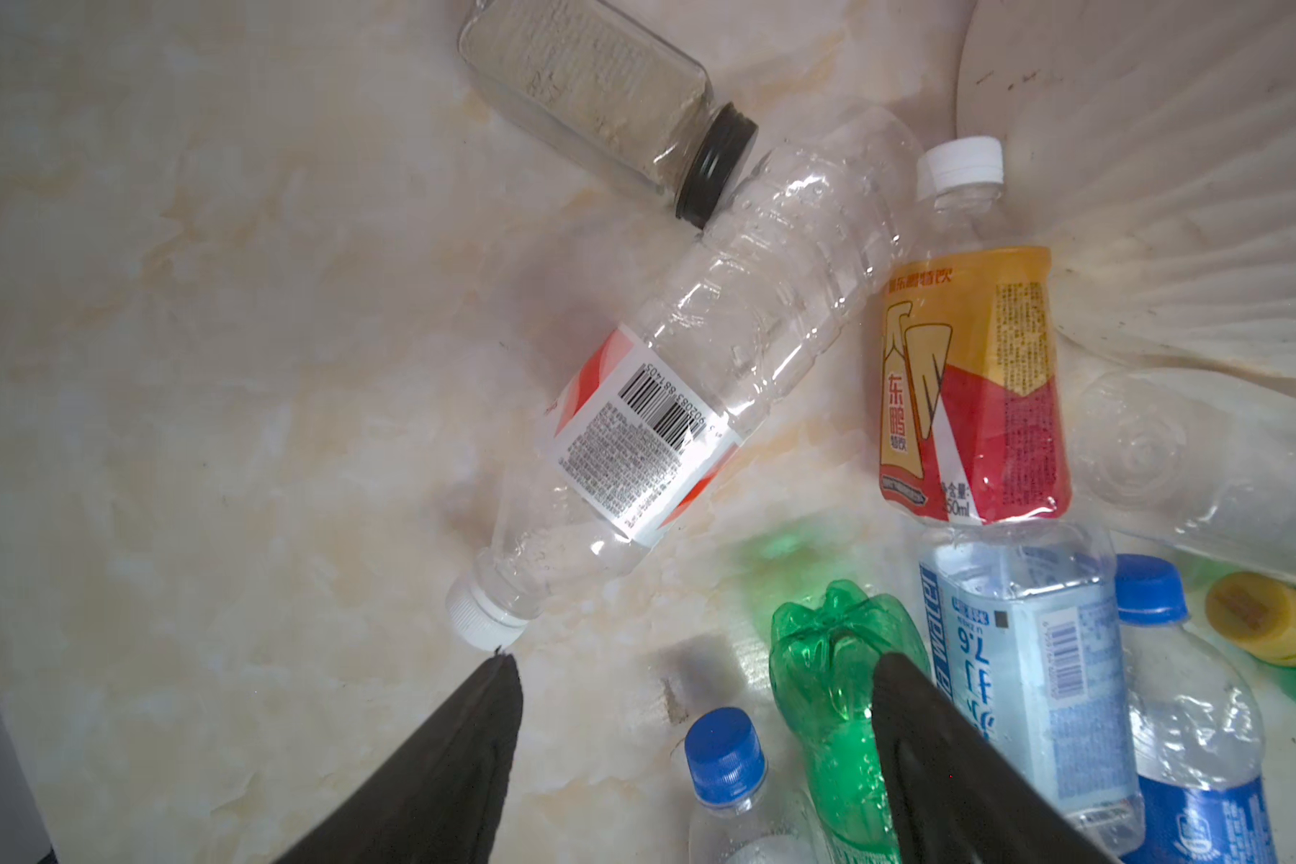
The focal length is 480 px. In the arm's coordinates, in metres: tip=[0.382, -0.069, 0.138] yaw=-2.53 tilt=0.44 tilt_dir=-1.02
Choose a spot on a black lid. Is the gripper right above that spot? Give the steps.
Black lid: pixel (716, 166)
Spot straight below the gripper: (682, 529)
Error right in the image ≈ 0.013 m
Error up in the image ≈ 0.133 m
Image right, in the arm's axes = (cos(yaw), sin(yaw)) = (cos(-2.53), sin(-2.53)) = (-0.819, -0.574)
Image up, in the arm's axes = (-sin(yaw), cos(yaw)) = (0.574, -0.819)
Move = error right × image right + error up × image up = 0.013 × (-0.819, -0.574) + 0.133 × (0.574, -0.819) = (0.066, -0.116) m
Goal = tip + move = (0.382, -0.069) + (0.066, -0.116) = (0.448, -0.185) m
Length of the move = √(0.066² + (-0.116)²) = 0.133 m
Lined up (within 0.02 m)? 0.133 ≥ 0.02, so no
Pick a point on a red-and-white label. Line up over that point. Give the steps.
Red-and-white label: pixel (665, 419)
Spot straight below the gripper: (682, 529)
Error right in the image ≈ -0.006 m
Error up in the image ≈ 0.048 m
Image right, in the arm's axes = (cos(yaw), sin(yaw)) = (cos(-2.53), sin(-2.53)) = (-0.819, -0.574)
Image up, in the arm's axes = (-sin(yaw), cos(yaw)) = (0.574, -0.819)
Move = error right × image right + error up × image up = -0.006 × (-0.819, -0.574) + 0.048 × (0.574, -0.819) = (0.032, -0.036) m
Goal = tip + move = (0.382, -0.069) + (0.032, -0.036) = (0.414, -0.105) m
Length of the move = √(0.032² + (-0.036)²) = 0.048 m
Already lined up (within 0.02 m)? 0.048 ≥ 0.02, so no
